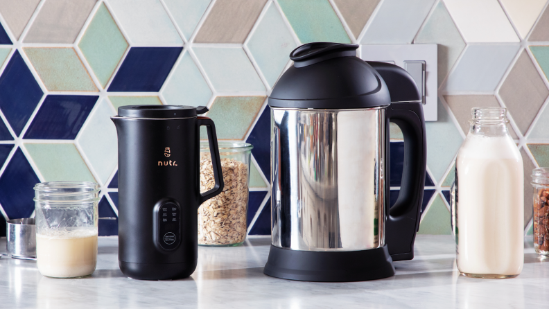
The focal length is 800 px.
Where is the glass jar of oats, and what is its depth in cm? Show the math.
Location: (227, 202)
Opposite edges: (219, 245), (230, 143)
Apparent span = √((230 - 219)² + (245 - 143)²) = 103 px
Actual span ≈ 15.6 cm
Distance from the camera = focal length · actual span / apparent span = 800 · 15.6 / 103 = 121.2 cm
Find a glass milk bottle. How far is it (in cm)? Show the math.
Location: (489, 199)
Opposite edges: (488, 107), (489, 276)
Apparent span = √((489 - 488)² + (276 - 107)²) = 169 px
Actual span ≈ 21.5 cm
Distance from the camera = focal length · actual span / apparent span = 800 · 21.5 / 169 = 101.8 cm
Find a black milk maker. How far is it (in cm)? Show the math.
Location: (343, 165)
Opposite edges: (339, 280), (345, 45)
Apparent span = √((345 - 339)² + (280 - 45)²) = 235 px
Actual span ≈ 29.6 cm
Distance from the camera = focal length · actual span / apparent span = 800 · 29.6 / 235 = 100.8 cm
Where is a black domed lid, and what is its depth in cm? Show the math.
Location: (329, 80)
Opposite edges: (279, 79), (385, 83)
Apparent span = √((385 - 279)² + (83 - 79)²) = 106 px
Actual span ≈ 13.2 cm
Distance from the camera = focal length · actual span / apparent span = 800 · 13.2 / 106 = 99.6 cm
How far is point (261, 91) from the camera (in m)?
1.282
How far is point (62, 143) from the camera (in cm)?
128.0
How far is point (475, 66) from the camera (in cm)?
127.0
